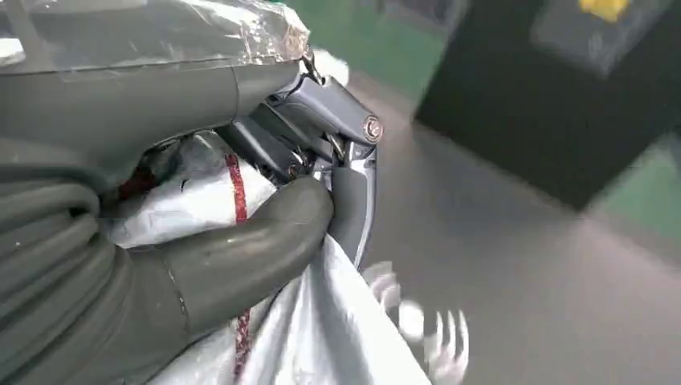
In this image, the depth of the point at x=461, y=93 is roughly twenty-five centimetres.
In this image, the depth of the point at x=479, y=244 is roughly nineteen centimetres.
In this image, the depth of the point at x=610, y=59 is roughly nineteen centimetres.
